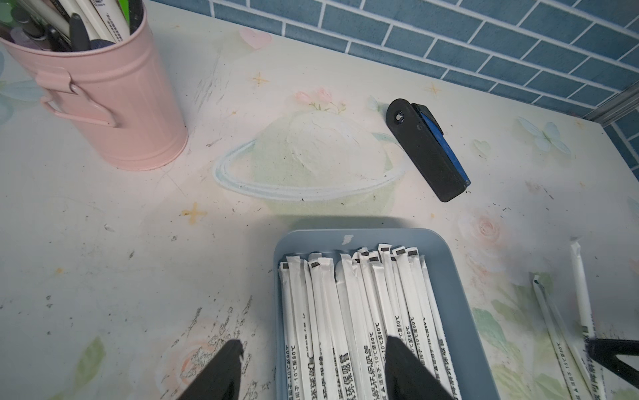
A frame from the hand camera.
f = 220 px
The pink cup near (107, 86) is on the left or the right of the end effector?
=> Left.
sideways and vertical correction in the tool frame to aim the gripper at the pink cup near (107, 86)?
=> Left by 0.149 m, up by 0.092 m.
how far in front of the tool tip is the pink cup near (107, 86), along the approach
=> 0.123 m.
